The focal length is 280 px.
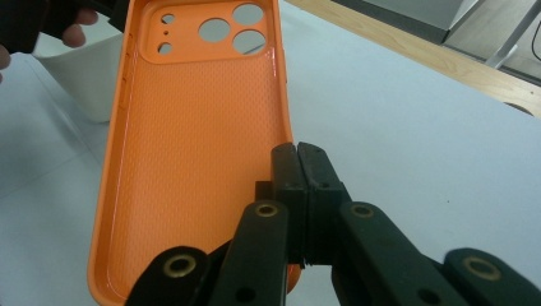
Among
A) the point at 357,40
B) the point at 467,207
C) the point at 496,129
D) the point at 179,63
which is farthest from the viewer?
the point at 357,40

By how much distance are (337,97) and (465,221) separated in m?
0.186

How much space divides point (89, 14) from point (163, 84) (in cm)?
9.7

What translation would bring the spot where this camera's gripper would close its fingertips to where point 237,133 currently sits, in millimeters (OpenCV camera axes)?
(-23, -15, 12)

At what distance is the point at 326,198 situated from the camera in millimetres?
71

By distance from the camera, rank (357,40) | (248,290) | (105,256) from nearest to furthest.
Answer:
(248,290) → (105,256) → (357,40)

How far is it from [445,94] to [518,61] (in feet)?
4.956

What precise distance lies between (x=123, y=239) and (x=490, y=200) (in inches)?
11.86

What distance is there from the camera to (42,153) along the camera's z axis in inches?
11.72

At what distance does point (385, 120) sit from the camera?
320mm

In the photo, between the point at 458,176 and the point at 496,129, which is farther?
the point at 496,129

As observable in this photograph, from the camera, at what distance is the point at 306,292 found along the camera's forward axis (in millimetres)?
212

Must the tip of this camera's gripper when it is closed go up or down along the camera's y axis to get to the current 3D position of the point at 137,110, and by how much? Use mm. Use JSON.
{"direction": "up", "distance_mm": 27}

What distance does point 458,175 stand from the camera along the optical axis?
27.3 cm

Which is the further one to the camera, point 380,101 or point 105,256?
point 380,101

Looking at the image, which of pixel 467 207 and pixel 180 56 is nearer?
pixel 180 56

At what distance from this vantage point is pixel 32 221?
25.1 centimetres

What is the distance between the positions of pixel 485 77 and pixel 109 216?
485 millimetres

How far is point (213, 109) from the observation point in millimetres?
131

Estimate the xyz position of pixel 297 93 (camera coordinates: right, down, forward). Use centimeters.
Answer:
(3.5, -7.4, 34.8)

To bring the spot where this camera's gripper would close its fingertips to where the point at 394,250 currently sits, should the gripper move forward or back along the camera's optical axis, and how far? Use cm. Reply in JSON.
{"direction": "back", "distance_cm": 5.7}

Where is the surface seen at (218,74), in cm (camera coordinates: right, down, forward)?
(-2.6, -3.9, 13.9)

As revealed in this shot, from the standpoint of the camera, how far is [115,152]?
12.0 centimetres

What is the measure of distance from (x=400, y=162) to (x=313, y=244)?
24.3 cm

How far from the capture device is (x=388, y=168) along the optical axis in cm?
27.9

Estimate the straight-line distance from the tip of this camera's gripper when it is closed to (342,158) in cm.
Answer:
18.7

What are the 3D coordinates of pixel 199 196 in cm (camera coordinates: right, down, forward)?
(-2.7, 1.7, 10.8)
